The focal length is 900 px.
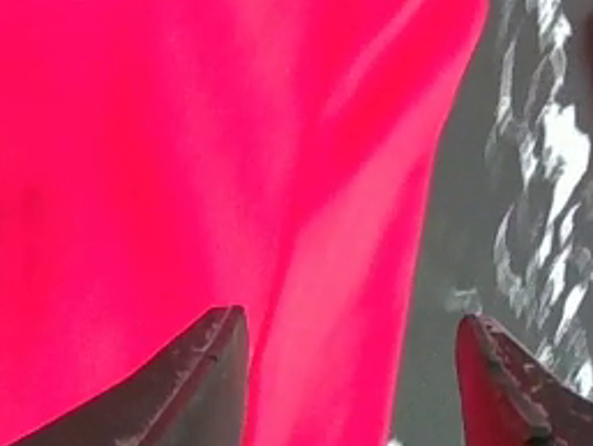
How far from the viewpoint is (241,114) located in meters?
0.221

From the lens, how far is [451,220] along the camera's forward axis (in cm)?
29.0

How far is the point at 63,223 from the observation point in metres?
0.197

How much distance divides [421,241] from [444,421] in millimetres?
68

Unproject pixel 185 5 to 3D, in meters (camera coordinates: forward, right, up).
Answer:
(0.208, -0.025, 0.050)

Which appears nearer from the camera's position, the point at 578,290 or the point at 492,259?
the point at 492,259

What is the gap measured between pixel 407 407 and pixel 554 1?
0.492ft

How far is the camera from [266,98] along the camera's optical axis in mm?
225

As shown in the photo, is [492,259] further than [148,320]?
Yes

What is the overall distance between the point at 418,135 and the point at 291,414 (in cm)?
8.6

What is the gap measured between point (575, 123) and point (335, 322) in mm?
139

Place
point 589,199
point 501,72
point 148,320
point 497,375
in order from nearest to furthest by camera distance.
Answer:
point 497,375 < point 148,320 < point 501,72 < point 589,199

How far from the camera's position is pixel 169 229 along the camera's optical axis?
0.701ft

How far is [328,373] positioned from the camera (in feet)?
0.843

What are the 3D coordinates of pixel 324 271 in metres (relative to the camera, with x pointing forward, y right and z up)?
(0.246, 0.008, -0.013)

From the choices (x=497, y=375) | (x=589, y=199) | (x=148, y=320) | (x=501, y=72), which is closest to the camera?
(x=497, y=375)

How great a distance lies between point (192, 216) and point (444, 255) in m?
0.105

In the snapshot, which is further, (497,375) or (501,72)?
(501,72)

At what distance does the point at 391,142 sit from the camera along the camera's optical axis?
248 millimetres

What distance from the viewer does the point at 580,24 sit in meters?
0.325

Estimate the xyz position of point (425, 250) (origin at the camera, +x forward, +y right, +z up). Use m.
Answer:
(0.284, 0.041, -0.009)

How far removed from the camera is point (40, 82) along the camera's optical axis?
0.190 meters

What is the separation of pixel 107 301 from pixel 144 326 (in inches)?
0.48
